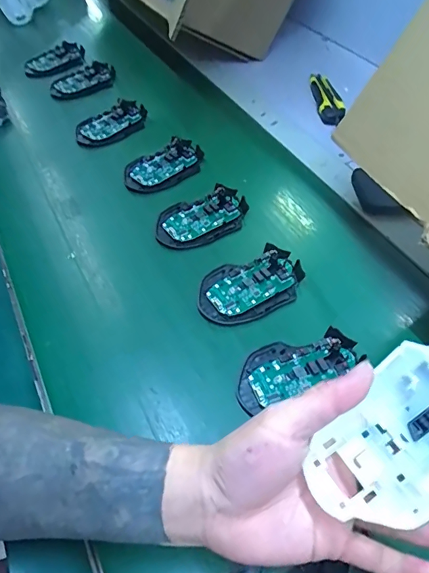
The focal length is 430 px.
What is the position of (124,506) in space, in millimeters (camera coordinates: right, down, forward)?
(-53, 129, 255)

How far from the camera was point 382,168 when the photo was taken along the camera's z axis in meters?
0.394

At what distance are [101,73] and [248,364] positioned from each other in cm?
60.0

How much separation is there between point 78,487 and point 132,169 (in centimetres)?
41.8

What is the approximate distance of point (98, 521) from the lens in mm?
259

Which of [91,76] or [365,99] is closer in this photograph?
[365,99]

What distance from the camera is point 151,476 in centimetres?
25.6

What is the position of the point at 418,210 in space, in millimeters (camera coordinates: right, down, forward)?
(168, -63, 357)

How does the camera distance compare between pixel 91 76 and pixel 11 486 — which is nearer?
pixel 11 486

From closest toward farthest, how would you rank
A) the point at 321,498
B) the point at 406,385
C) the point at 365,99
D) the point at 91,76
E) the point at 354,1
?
the point at 321,498 → the point at 406,385 → the point at 365,99 → the point at 91,76 → the point at 354,1

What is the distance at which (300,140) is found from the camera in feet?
2.091

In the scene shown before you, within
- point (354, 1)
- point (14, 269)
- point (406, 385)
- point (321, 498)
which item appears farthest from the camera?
point (354, 1)

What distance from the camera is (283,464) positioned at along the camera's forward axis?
0.228 m

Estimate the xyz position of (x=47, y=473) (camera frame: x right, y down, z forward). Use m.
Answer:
(-0.102, 0.114, 0.265)

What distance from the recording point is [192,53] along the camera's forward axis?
29.49 inches

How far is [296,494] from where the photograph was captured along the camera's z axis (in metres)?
0.250

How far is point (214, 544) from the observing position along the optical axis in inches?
9.51

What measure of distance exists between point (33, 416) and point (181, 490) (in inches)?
4.83

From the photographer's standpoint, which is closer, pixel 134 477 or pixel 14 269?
pixel 134 477

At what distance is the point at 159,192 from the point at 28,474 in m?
0.376

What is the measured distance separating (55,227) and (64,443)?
0.323 m

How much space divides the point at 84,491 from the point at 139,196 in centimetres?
37.4

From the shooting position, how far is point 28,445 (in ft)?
0.899
